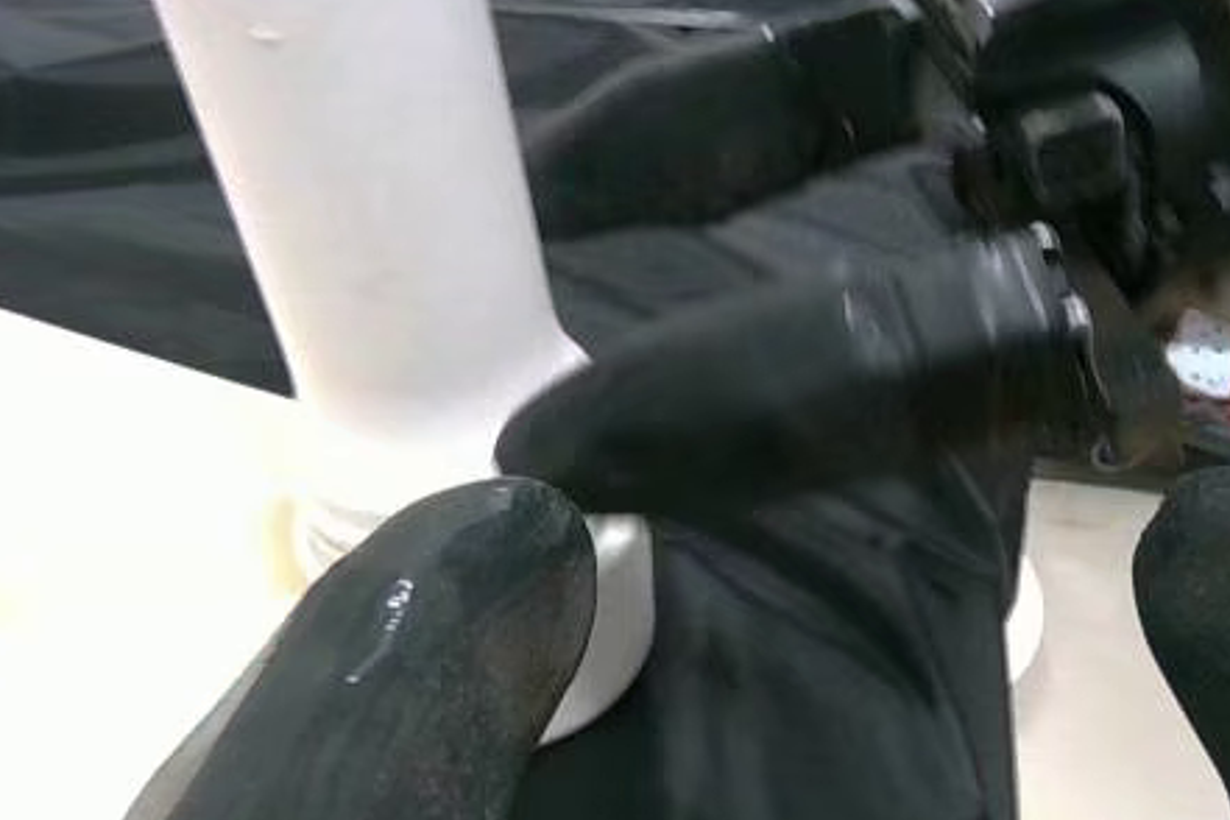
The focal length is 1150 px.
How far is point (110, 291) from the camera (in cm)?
27.2
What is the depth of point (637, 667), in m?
0.190
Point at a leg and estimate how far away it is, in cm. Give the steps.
Location: (338, 132)
Edges: (224, 182), (511, 101)
Apparent span = √((511 − 224)² + (182 − 101)²) = 298 px
Real span ≈ 3.7 cm
Depth = focal length × real span ÷ apparent span = 1150 × 3.7 ÷ 298 = 14.3 cm
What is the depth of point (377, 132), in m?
0.135
